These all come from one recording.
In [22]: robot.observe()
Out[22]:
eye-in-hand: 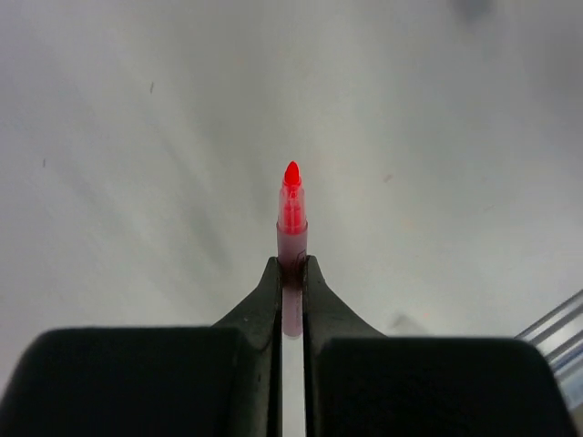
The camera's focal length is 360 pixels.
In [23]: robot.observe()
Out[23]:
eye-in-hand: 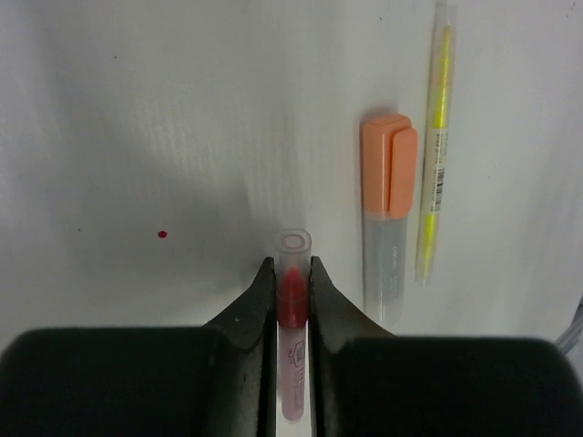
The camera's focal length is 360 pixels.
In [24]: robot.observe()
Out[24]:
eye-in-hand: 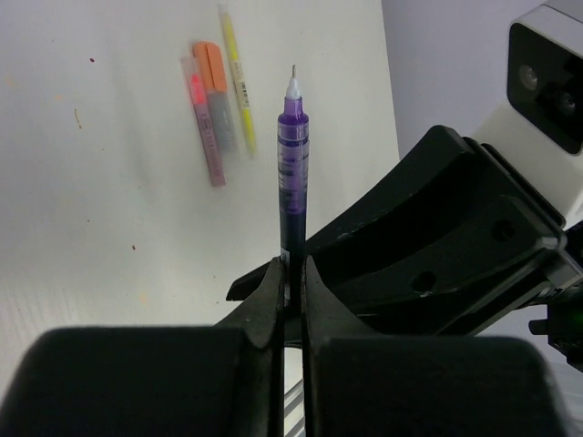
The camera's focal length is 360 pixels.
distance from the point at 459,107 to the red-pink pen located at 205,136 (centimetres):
55
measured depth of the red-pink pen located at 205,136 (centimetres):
32
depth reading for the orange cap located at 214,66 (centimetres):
32
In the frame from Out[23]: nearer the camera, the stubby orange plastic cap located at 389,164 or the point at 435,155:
stubby orange plastic cap located at 389,164
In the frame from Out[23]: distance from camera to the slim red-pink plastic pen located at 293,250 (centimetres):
13
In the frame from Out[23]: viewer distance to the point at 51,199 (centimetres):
10
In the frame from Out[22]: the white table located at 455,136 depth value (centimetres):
27
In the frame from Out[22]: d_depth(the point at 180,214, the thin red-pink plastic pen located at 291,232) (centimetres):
11
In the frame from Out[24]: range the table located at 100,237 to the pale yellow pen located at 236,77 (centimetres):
20
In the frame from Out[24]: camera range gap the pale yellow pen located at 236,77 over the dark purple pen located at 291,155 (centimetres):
25
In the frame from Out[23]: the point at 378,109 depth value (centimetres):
16
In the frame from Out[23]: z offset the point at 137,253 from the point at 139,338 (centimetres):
8
